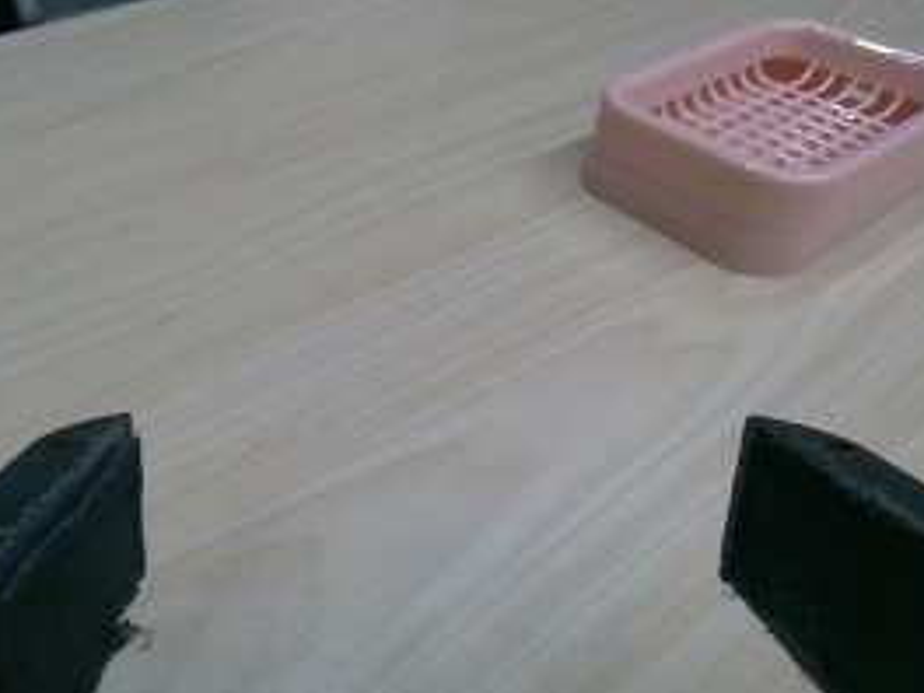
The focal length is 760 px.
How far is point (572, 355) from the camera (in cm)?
21.8
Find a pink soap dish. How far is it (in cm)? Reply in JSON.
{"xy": [771, 138], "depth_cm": 26.7}
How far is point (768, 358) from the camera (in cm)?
21.6
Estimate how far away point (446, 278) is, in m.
0.242
